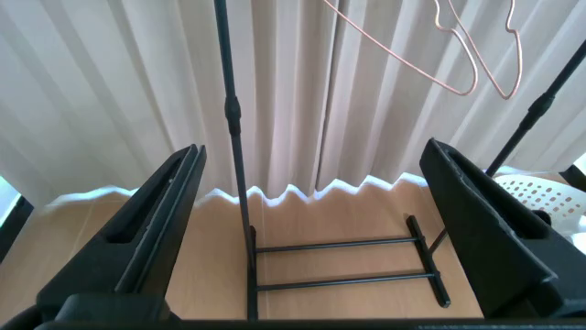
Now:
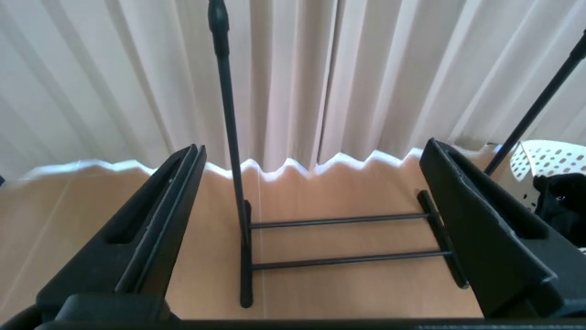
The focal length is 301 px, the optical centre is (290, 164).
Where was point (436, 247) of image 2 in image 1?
[421, 270]
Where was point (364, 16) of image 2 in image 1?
[356, 70]
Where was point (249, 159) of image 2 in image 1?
[254, 187]
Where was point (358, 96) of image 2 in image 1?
[352, 134]
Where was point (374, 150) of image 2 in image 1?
[368, 175]
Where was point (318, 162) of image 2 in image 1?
[316, 188]
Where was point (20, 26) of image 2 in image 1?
[59, 86]
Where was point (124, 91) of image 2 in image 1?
[144, 133]
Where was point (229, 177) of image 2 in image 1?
[236, 202]
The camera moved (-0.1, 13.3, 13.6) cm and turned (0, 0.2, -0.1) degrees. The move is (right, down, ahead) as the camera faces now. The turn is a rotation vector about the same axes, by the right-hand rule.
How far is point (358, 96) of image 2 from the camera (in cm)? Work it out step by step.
Match in image 1: (352, 134)
Lens distortion: small
Without the rotation = (352, 134) rotated by (0, -0.2, 0.1) degrees = (351, 134)
Disparity in y = 134 − 96 = 38 px
Pixels from centre = 134 − 164 = -30 px
Depth = (focal length × move down − pixels from centre × move ahead) ÷ disparity = (301 × 13.3 − (-30) × 13.6) ÷ 38 = (4003.3 − (-408)) ÷ 38 = 4411.3 ÷ 38 = 116.1 cm
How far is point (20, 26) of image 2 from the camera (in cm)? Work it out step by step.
Match in image 1: (59, 86)
Lens distortion: small
Without the rotation = (59, 86) rotated by (0, -0.2, 0.1) degrees = (57, 85)
Disparity in y = 85 − 26 = 59 px
Pixels from centre = 85 − 164 = -79 px
Depth = (focal length × move down − pixels from centre × move ahead) ÷ disparity = (301 × 13.3 − (-79) × 13.6) ÷ 59 = (4003.3 − (-1074.4)) ÷ 59 = 5077.7 ÷ 59 = 86.1 cm
